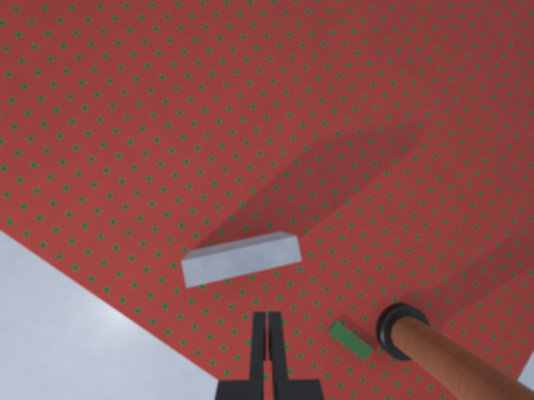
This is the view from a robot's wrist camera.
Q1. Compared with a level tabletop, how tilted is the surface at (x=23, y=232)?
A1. 0 degrees

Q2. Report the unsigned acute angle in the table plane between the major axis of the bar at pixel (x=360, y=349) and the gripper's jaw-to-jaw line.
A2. 39 degrees

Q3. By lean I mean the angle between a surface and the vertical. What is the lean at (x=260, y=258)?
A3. 90 degrees

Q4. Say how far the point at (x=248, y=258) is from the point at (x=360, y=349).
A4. 10.8 inches

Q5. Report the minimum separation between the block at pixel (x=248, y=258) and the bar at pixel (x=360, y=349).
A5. 5.7 inches

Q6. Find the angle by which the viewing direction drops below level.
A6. 81 degrees

